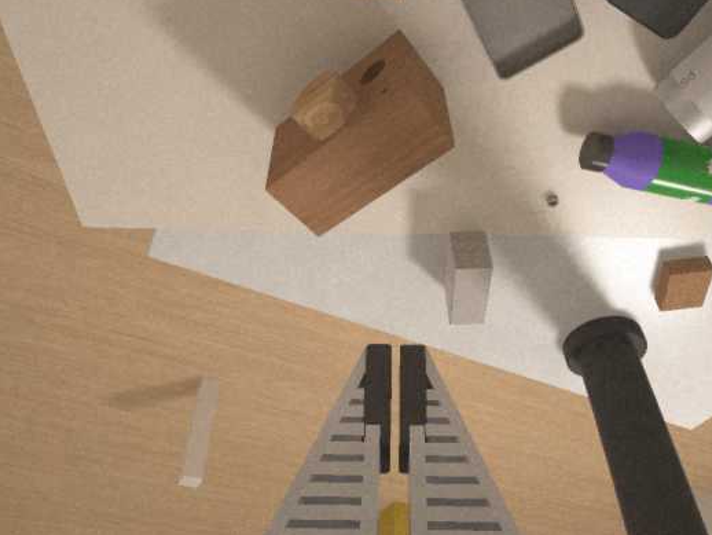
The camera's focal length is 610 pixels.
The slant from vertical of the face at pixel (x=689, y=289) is 90 deg.
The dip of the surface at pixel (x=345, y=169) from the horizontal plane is 0 deg.
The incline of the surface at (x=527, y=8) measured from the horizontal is 0 deg.
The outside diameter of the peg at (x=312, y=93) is 4.1 cm.
